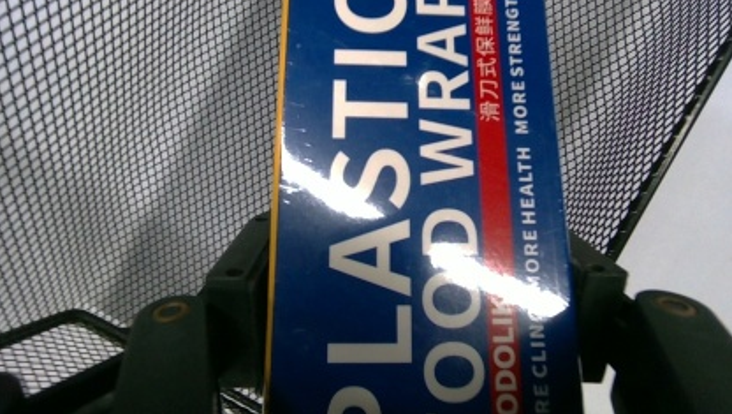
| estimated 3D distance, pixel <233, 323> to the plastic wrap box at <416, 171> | 5cm |
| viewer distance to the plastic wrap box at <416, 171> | 7cm |
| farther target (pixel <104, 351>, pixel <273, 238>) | Pixel <104, 351> |
